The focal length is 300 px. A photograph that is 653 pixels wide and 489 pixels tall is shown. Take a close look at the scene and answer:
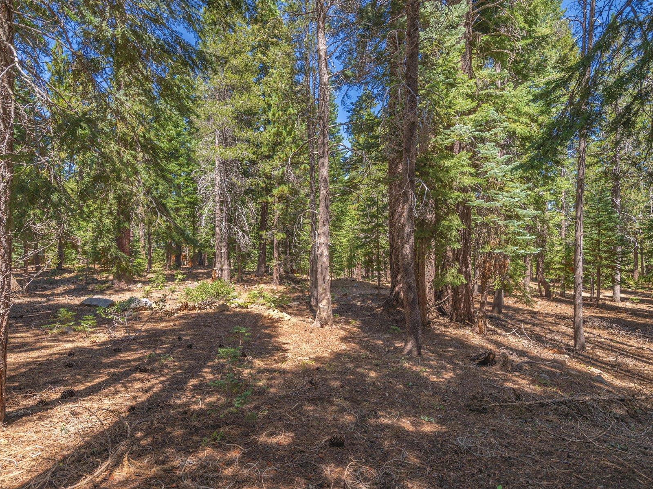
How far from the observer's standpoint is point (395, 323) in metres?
11.5

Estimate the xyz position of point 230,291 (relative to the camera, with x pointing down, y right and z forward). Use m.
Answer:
(2.13, -4.32, 13.86)

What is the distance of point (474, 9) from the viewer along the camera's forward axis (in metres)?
11.2

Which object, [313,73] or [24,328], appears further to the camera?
[313,73]

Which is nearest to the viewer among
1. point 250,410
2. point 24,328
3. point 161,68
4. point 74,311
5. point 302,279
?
point 250,410

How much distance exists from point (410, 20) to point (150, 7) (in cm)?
528

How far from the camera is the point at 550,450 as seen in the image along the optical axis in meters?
3.88

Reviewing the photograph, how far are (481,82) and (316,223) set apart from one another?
835cm

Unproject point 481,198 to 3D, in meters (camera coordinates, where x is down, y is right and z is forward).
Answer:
(-1.62, 5.52, 10.63)

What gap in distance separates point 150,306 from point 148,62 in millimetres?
9242

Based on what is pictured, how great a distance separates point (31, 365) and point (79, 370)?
918mm

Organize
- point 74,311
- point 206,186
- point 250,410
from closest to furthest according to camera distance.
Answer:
1. point 250,410
2. point 74,311
3. point 206,186

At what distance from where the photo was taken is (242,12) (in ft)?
18.1

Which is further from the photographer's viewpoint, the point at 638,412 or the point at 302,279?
the point at 302,279

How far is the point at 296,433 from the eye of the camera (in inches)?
155

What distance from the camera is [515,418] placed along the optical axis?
4.85 meters

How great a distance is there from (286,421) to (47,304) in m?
13.3

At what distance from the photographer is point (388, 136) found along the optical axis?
8.21 meters

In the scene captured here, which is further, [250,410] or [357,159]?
[357,159]

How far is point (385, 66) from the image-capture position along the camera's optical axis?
9941 mm

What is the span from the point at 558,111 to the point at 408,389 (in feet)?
27.3

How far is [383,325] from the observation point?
11293 mm

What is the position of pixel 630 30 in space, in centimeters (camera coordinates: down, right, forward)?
(-258, 367, 356)
